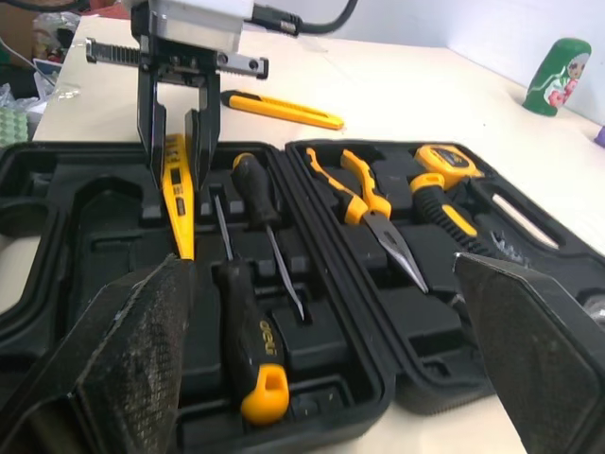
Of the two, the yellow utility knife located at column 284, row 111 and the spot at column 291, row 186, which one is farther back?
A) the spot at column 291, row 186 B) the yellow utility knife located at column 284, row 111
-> B)
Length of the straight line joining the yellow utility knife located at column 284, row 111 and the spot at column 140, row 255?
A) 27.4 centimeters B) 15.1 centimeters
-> A)
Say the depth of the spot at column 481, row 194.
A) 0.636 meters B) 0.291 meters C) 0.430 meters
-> B)
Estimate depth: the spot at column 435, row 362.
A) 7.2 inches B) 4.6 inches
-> A)
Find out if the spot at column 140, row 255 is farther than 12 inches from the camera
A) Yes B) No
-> B)
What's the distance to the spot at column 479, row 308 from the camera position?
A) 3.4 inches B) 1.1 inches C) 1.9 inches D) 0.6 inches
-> A)
